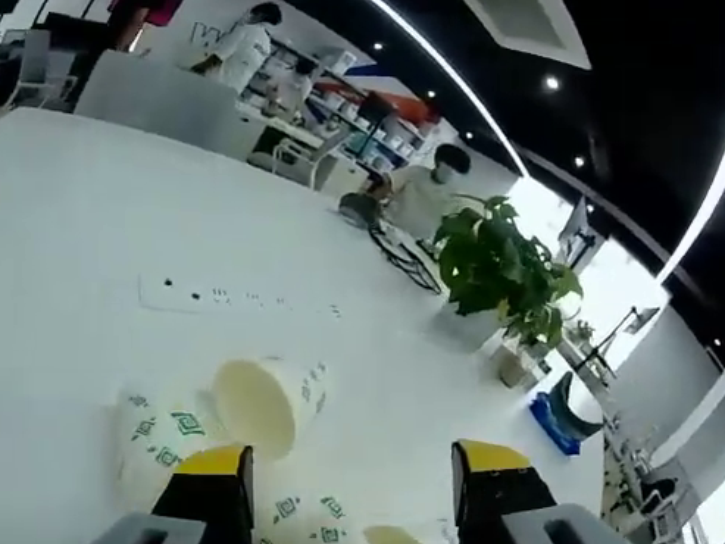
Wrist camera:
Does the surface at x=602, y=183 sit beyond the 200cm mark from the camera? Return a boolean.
True
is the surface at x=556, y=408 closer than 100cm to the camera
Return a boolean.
True
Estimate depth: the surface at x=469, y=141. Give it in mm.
Looks like 5967mm.
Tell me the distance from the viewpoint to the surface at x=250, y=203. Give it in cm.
The surface at x=250, y=203 sits about 60.0cm away.
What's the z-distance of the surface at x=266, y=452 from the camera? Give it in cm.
Roughly 15.9cm.
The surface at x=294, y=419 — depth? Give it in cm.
About 17.4cm from the camera.
